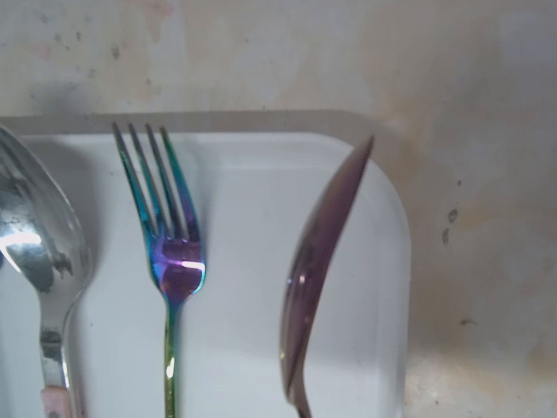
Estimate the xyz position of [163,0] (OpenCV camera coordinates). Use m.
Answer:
(-0.038, -0.065, 0.141)

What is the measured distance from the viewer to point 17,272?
0.528ft

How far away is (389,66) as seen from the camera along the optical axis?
12.0cm

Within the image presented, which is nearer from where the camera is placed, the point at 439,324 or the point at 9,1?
the point at 439,324

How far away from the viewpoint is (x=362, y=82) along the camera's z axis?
123mm

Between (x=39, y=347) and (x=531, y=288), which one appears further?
(x=39, y=347)

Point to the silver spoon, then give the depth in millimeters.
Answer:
(26,238), 146 millimeters

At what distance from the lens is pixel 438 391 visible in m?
0.121

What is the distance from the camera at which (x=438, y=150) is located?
11.7 cm

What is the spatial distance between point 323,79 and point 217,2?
1.70 inches

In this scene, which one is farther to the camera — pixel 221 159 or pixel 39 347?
pixel 39 347

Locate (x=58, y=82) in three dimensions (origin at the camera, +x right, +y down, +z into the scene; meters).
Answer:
(-0.080, -0.042, 0.155)

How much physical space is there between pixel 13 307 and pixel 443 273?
0.560 feet

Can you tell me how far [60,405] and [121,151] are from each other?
0.103 metres

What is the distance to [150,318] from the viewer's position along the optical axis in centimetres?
14.5

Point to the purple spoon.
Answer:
(316, 273)

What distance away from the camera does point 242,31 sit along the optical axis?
5.25 inches

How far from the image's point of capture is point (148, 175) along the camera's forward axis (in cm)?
13.8

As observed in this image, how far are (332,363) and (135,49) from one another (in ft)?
0.412
